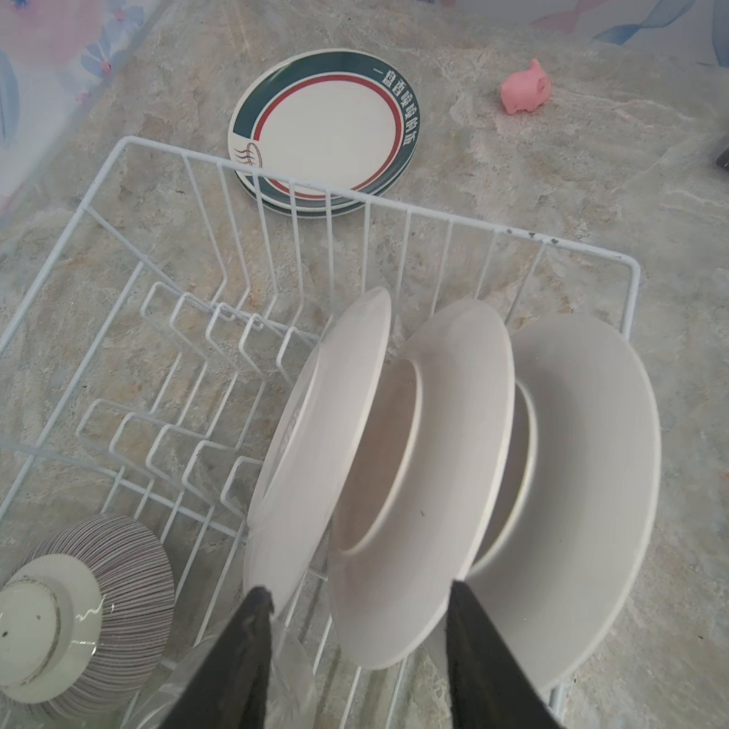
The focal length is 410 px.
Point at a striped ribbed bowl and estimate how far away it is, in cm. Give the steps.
Pixel: (107, 548)
Edge pixels: (20, 568), (152, 669)
Apparent size = sqrt((152 - 20)**2 + (669 - 568)**2) = 166 px
Actual size ~ 9.6 cm
Depth = focal length * actual size / apparent size = 410 * 9.6 / 166 = 23.7 cm
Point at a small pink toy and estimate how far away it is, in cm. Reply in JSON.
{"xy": [525, 92], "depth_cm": 37.6}
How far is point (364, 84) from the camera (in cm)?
40.3
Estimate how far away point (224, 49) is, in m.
0.460
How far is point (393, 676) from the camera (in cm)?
26.7
